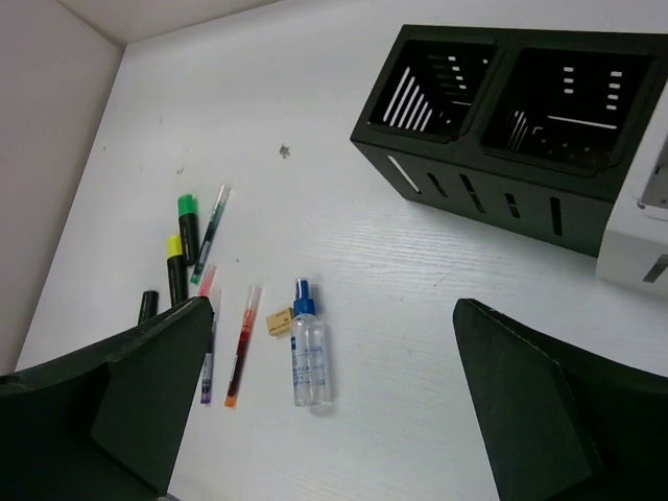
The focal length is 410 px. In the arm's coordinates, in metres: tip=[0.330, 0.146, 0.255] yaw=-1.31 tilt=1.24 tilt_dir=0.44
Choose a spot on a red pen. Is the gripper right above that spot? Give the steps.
Red pen: pixel (254, 296)
Where the gripper would land: (471, 356)
Error right in the picture ≈ -0.243 m
Error up in the picture ≈ 0.079 m
Picture right, in the arm's axes = (cos(yaw), sin(yaw)) = (cos(-1.31), sin(-1.31)) = (0.258, -0.966)
Picture up, in the arm's axes = (-sin(yaw), cos(yaw)) = (0.966, 0.258)
Move = error right × picture right + error up × picture up = -0.243 × (0.258, -0.966) + 0.079 × (0.966, 0.258) = (0.014, 0.255) m
Goal = tip + move = (0.330, 0.146) + (0.014, 0.255) = (0.344, 0.401) m
Distance to move = √(0.014² + 0.255²) = 0.255 m
Lined up (within 0.02 m)? 0.255 ≥ 0.02, so no
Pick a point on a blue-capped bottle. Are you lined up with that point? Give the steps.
Blue-capped bottle: pixel (309, 360)
Where the gripper would land: (471, 356)
Error right in the picture ≈ -0.157 m
Error up in the picture ≈ 0.002 m
Picture right, in the arm's axes = (cos(yaw), sin(yaw)) = (cos(-1.31), sin(-1.31)) = (0.258, -0.966)
Picture up, in the arm's axes = (-sin(yaw), cos(yaw)) = (0.966, 0.258)
Move = error right × picture right + error up × picture up = -0.157 × (0.258, -0.966) + 0.002 × (0.966, 0.258) = (-0.039, 0.152) m
Goal = tip + move = (0.330, 0.146) + (-0.039, 0.152) = (0.291, 0.298) m
Distance to move = √((-0.039)² + 0.152²) = 0.157 m
Lined up (within 0.02 m)? 0.157 ≥ 0.02, so no
